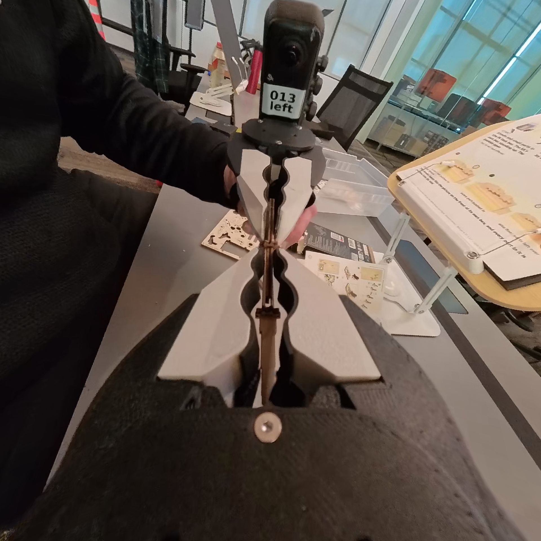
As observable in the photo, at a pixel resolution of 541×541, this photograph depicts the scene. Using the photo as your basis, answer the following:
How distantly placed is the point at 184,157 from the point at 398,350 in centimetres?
32.9

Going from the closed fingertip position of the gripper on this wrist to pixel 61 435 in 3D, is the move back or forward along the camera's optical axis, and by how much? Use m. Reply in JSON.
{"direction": "forward", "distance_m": 0.054}

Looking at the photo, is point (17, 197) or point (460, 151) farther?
point (460, 151)

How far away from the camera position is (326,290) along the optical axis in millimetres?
96

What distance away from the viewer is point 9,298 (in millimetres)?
147

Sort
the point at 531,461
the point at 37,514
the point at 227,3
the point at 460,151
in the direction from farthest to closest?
the point at 227,3 > the point at 460,151 > the point at 531,461 > the point at 37,514

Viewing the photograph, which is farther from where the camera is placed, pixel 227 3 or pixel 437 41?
pixel 437 41

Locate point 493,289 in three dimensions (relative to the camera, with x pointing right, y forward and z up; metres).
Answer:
(0.269, 0.274, -0.023)

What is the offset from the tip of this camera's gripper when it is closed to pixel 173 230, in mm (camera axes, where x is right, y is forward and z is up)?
(-172, 252, 56)

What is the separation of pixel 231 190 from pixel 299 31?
12.9 cm

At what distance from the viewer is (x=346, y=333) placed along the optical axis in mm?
77

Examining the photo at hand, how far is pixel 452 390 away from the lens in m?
0.356

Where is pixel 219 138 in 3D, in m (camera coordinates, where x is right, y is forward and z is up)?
(-0.067, 0.303, 0.176)

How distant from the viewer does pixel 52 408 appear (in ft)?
0.682

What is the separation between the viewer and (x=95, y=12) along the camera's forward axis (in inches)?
93.04

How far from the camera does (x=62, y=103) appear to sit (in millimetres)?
262

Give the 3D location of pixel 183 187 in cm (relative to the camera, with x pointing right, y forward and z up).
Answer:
(-12.5, 32.7, 11.9)

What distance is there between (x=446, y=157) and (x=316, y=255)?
31.8cm

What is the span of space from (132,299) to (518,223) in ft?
1.696

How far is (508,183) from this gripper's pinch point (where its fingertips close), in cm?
41.7

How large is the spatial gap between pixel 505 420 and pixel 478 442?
0.287ft

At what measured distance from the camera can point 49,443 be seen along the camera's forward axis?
20.1 cm

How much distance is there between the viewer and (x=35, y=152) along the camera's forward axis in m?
0.171

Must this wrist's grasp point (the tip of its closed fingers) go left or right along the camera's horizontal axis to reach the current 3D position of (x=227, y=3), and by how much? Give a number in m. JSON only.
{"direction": "left", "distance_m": 0.170}

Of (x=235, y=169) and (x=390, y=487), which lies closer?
(x=390, y=487)

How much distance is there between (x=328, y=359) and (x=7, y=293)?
0.202 meters

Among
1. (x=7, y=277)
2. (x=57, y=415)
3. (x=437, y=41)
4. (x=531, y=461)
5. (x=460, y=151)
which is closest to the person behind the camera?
(x=7, y=277)
